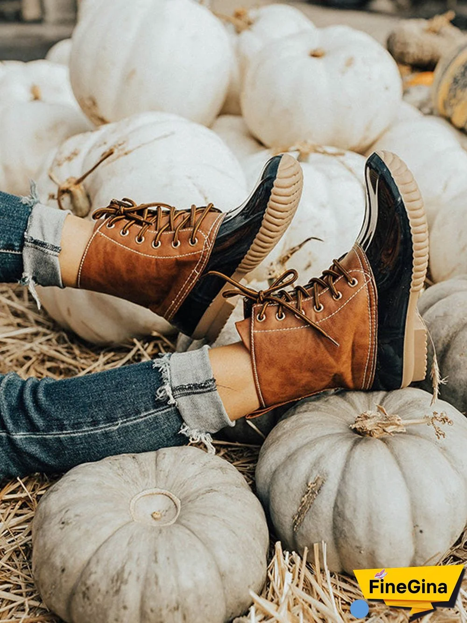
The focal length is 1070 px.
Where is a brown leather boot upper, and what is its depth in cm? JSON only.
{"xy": [313, 334], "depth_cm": 121.0}
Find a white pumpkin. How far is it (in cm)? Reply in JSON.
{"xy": [140, 178], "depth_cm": 149.1}
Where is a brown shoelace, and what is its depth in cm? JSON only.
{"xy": [295, 294], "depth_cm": 125.2}
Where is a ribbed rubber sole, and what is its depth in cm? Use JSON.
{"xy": [418, 268], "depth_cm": 118.2}
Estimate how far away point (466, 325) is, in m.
1.293
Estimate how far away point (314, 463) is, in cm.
114.2
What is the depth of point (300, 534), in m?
1.135
